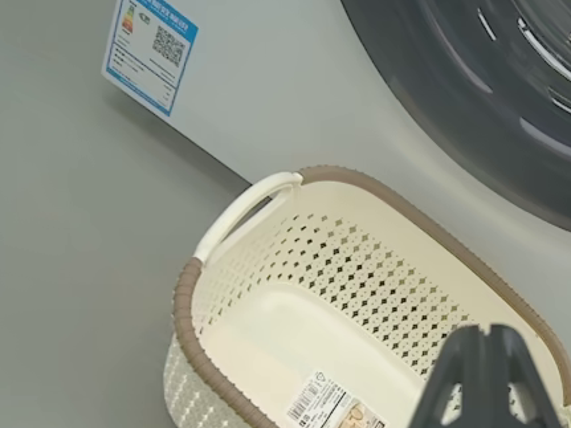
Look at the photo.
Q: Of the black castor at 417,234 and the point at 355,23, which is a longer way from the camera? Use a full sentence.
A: The camera can't see the black castor from here.
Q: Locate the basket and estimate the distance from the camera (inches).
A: 256,318, 23.3 in
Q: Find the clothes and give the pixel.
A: I can't tell, because I don't see any clothes.
